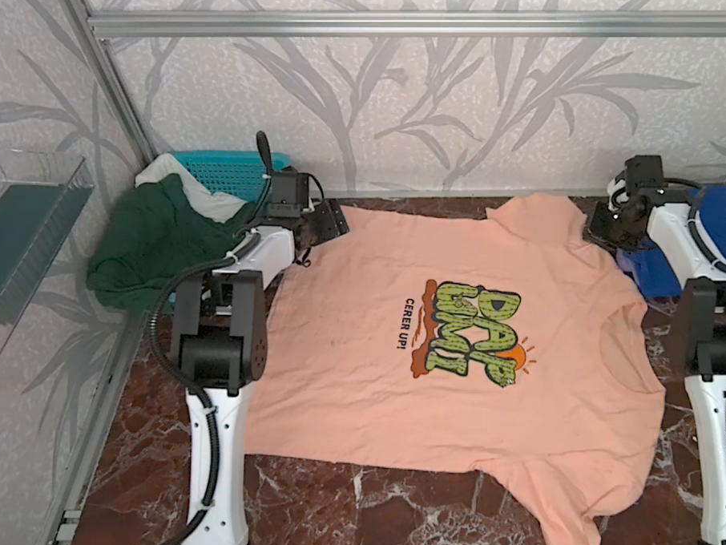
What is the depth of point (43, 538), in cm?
86.1
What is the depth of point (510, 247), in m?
1.154
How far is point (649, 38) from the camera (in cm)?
102.6
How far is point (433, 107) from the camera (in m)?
1.127
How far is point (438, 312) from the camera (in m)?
1.054
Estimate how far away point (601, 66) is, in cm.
106.3
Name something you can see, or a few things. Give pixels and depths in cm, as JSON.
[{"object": "white t-shirt", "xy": [219, 207], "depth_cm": 121.0}]
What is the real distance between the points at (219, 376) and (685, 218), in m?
0.661
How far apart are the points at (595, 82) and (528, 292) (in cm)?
40.8
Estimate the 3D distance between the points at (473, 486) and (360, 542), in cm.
17.6
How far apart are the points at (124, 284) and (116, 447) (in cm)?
25.4
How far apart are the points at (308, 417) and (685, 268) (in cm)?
59.9
